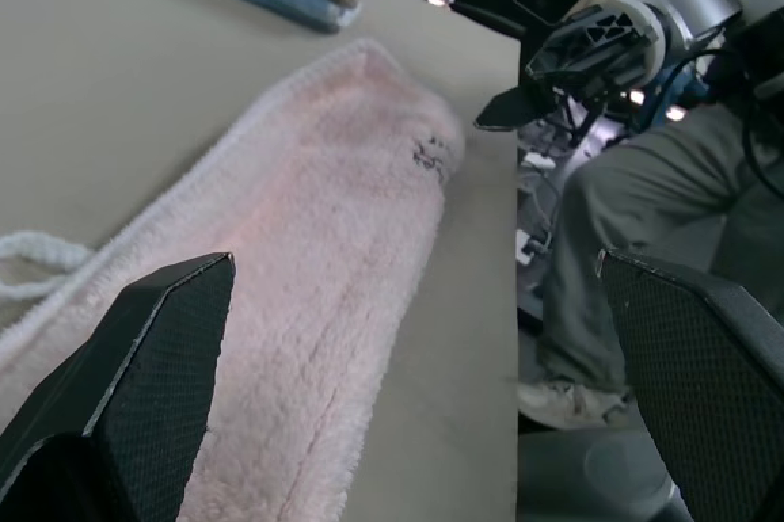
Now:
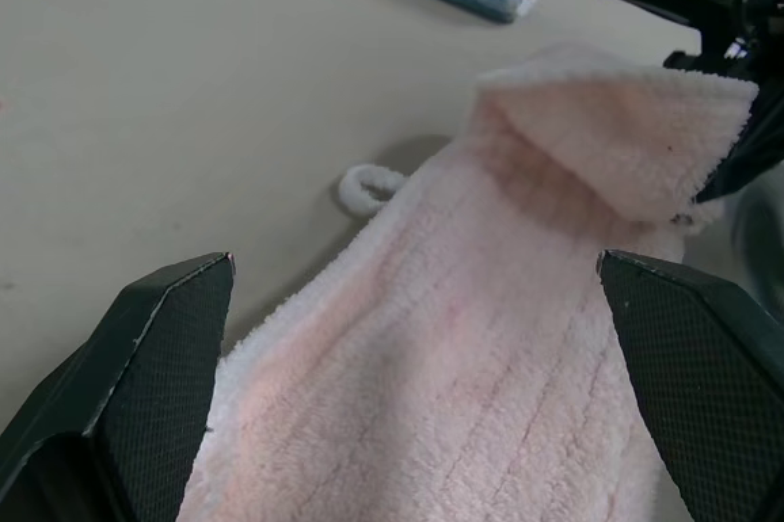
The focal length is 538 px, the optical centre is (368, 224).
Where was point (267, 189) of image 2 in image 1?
[12, 222]
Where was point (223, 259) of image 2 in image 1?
on the gripper
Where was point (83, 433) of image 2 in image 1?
on the gripper
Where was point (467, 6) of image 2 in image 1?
[289, 15]
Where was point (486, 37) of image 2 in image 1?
[304, 47]
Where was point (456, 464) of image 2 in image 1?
hidden
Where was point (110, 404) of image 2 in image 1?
on the gripper
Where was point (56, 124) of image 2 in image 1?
out of view
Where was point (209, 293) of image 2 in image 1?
on the gripper
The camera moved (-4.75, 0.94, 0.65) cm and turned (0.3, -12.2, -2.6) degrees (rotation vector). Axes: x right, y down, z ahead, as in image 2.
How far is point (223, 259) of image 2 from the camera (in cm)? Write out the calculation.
In image 1: it moves with the camera, so can't triangulate
Depth: about 10.1 cm
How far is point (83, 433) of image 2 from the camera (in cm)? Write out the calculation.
In image 1: it moves with the camera, so can't triangulate
Depth: about 5.5 cm
